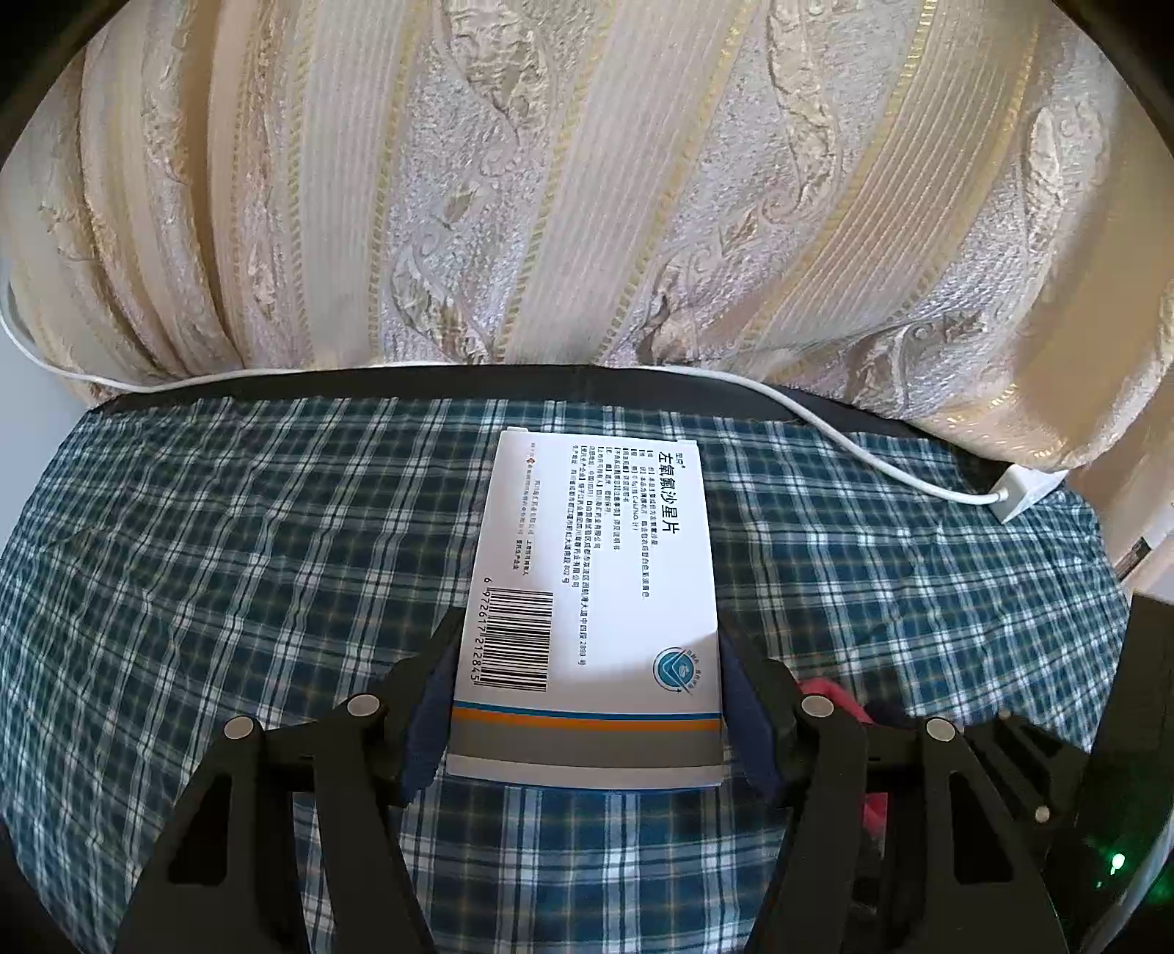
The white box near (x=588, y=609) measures 6.2 cm across.
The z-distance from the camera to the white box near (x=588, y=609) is 10.8 cm.
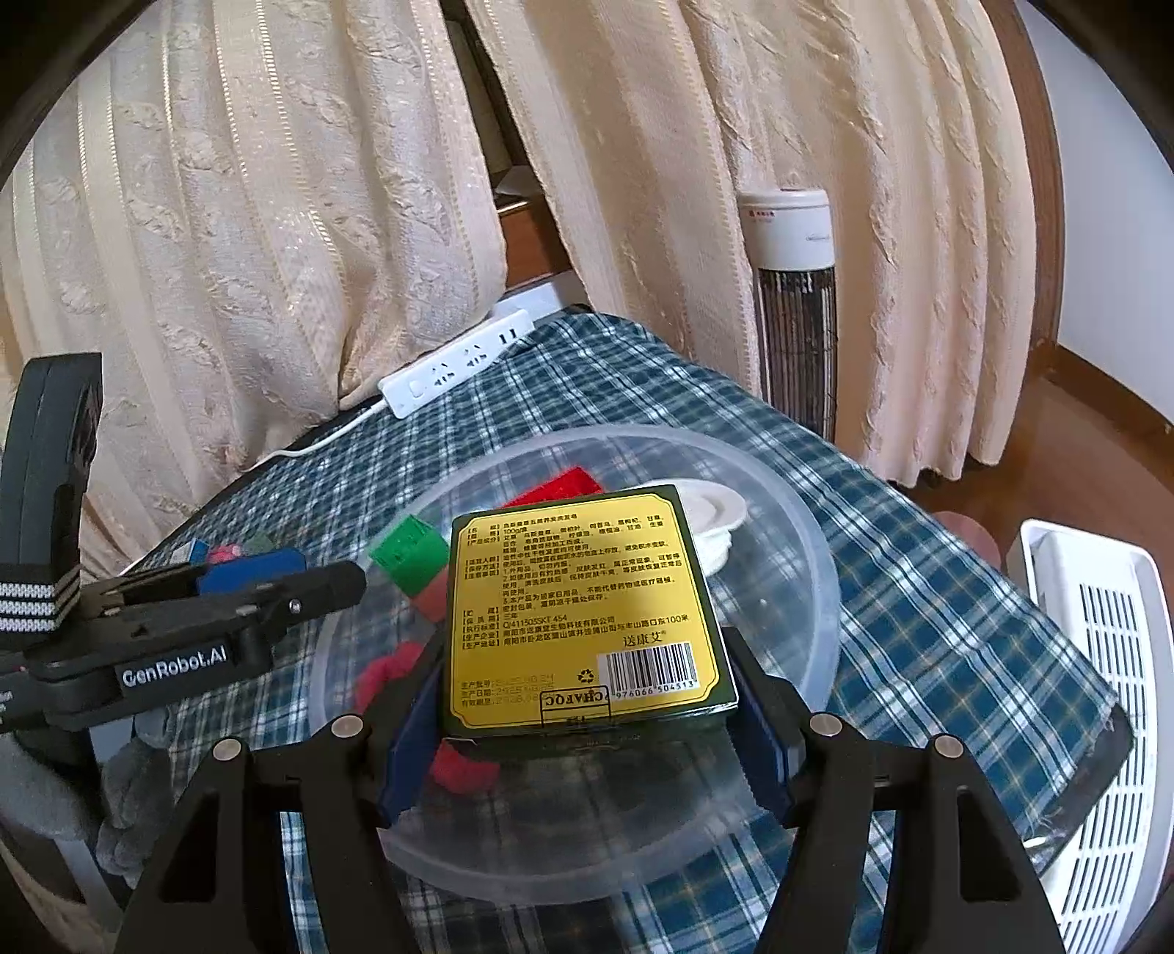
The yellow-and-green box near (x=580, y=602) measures 6.2 cm across.
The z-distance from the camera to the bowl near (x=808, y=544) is 15.2 cm.
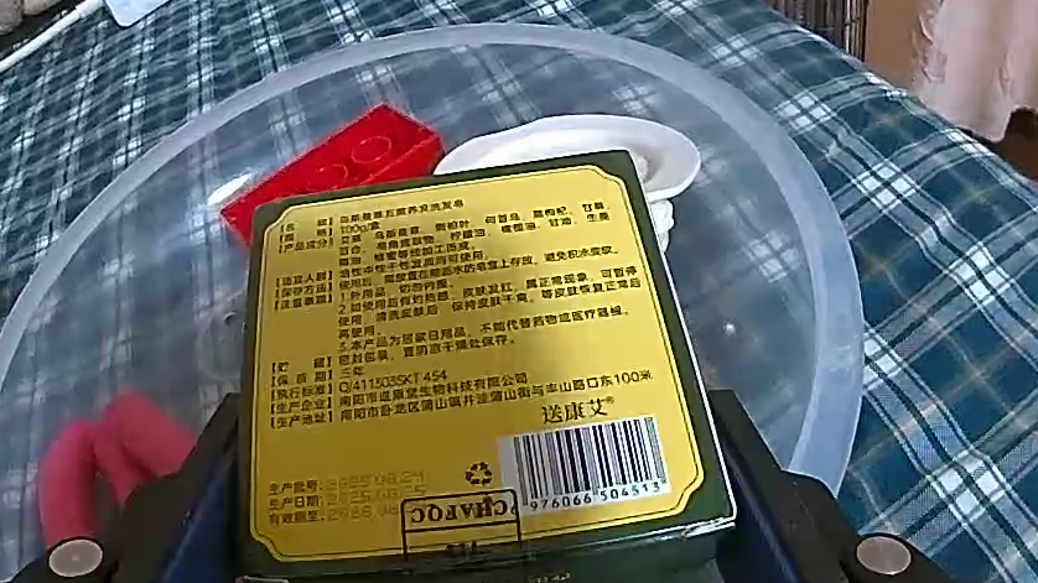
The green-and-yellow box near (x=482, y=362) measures 6.3 cm across.
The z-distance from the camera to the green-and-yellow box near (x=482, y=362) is 10.3 cm.
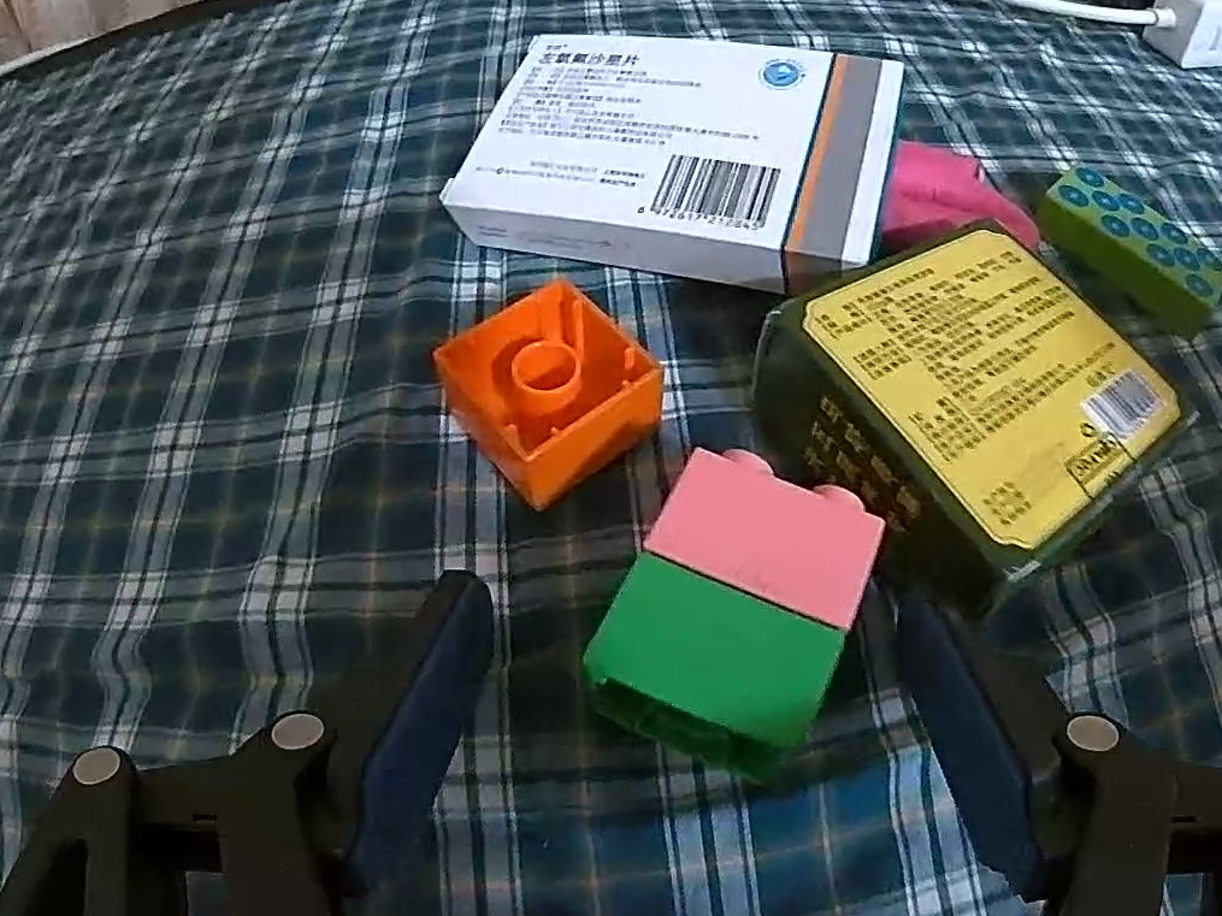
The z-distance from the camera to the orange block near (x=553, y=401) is 13.2 cm.
